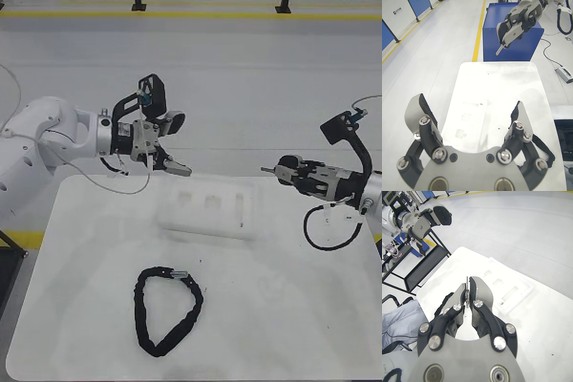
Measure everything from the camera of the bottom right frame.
the spot at (410, 237) camera distance (centimeters) ... 21
the spot at (499, 204) camera distance (centimeters) ... 188
the black rack near (417, 267) camera distance (centimeters) ... 124
the seated person near (385, 321) camera distance (centimeters) ... 69
